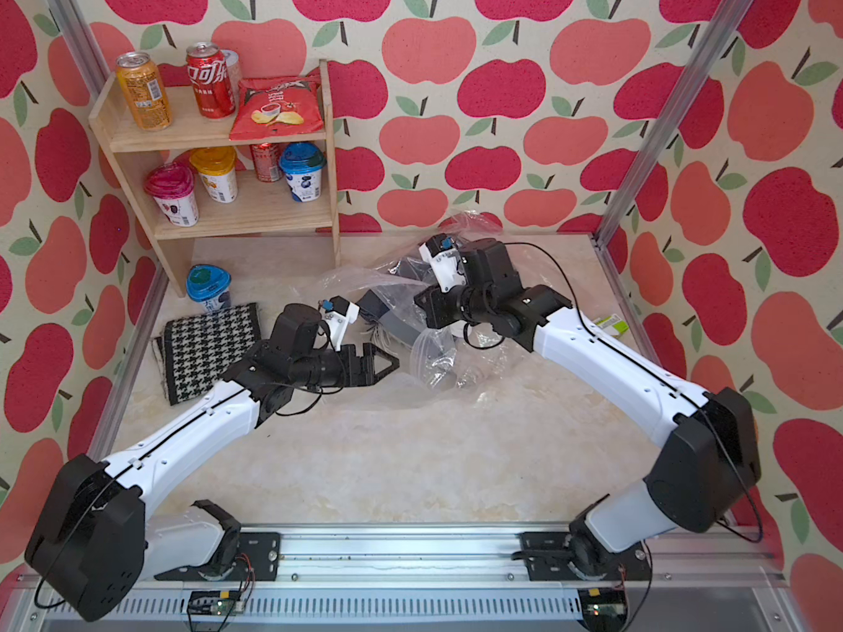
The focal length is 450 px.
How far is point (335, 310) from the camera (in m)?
0.744
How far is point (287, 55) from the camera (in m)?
0.914
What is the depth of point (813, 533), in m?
0.687
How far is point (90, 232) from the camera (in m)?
0.914
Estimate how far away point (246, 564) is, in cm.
74.5
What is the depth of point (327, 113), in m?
0.772
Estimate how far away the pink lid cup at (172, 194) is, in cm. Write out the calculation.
True size: about 8.4 cm
Edge pixels: (150, 195), (195, 192)
Size in the image = sqrt((195 - 150)^2 + (195 - 192)^2) = 45 px
Distance from the camera = focal length * true size / size in the image = 450 * 8.4 / 45 = 84.0 cm
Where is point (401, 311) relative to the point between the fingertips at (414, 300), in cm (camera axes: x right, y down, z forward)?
-1.9, 2.6, 5.5
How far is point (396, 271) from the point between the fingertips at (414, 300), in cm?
11.6
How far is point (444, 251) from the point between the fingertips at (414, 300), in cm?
13.7
